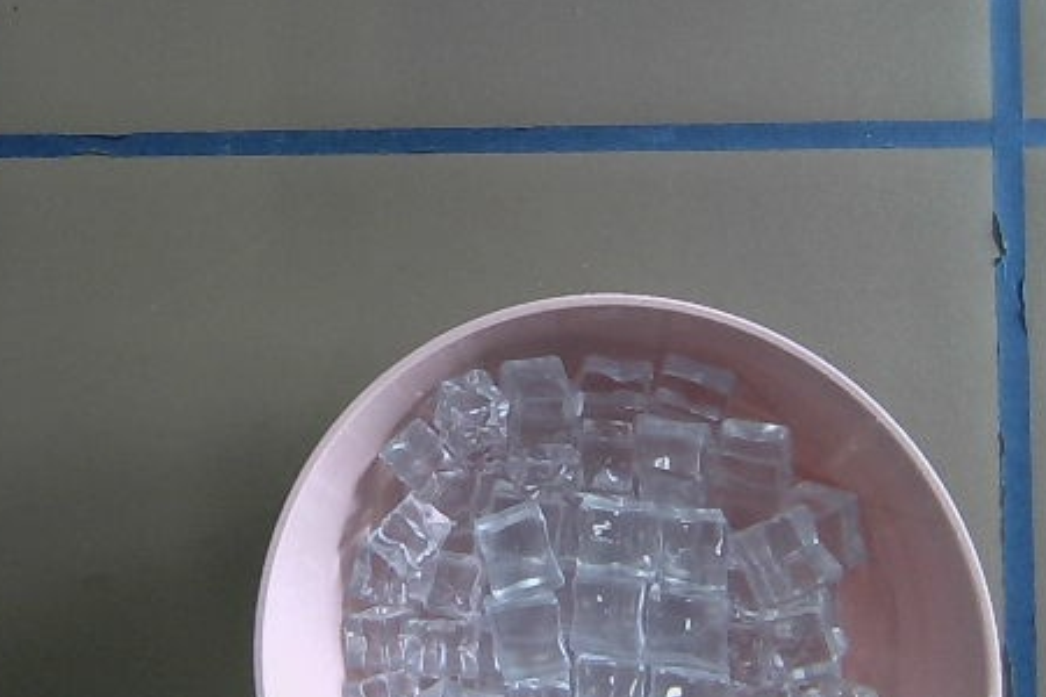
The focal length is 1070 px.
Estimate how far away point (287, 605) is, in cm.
32.2
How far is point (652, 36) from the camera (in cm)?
40.7
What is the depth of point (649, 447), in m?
0.34
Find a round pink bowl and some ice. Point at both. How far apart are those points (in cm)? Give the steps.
Round pink bowl: at (914, 605), depth ~ 31.8 cm
Ice: at (512, 540), depth ~ 34.5 cm
Offset across the image ~ 11.7 cm
Depth offset = 34.5 - 31.8 = 2.7 cm
Distance = sqrt(offset across the image**2 + depth offset**2) = sqrt(11.7**2 + 2.7**2) = 12.0 cm
